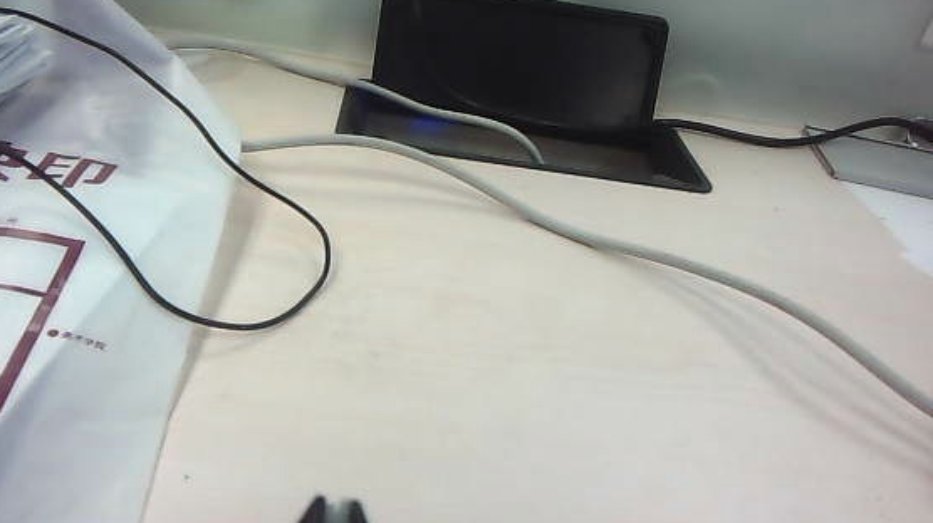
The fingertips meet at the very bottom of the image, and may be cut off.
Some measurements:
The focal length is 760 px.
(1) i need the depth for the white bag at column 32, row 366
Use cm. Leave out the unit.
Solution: 27.1
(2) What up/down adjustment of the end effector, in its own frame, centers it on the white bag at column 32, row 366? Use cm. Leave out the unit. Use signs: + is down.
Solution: 10.1
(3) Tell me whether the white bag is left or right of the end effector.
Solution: left
